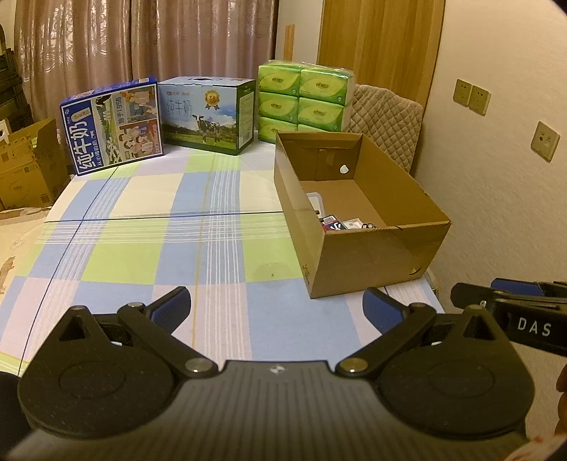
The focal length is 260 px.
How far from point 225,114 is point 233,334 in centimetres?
55.4

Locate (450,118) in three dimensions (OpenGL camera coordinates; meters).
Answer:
(0.665, 0.409, -0.795)

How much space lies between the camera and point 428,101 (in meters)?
0.895

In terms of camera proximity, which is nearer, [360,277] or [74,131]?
[360,277]

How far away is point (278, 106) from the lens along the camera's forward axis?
0.724 meters

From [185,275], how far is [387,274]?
32.0 centimetres

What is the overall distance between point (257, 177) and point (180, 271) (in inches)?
12.86

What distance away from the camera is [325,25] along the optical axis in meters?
0.673

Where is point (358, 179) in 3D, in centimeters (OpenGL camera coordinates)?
(20.6, 11.6, -64.1)

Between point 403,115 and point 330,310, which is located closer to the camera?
point 330,310

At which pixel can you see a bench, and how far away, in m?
(149,248), 0.444 m

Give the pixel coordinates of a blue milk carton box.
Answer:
(113, 123)

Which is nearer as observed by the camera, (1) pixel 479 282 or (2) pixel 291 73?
(2) pixel 291 73

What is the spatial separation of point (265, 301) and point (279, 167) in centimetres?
28.0

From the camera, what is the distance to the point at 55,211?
19.42 inches

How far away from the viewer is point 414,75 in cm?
81.8

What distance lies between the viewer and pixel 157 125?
25.59 inches

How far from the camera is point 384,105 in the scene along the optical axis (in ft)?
2.746

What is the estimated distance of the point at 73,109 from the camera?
19.28 inches
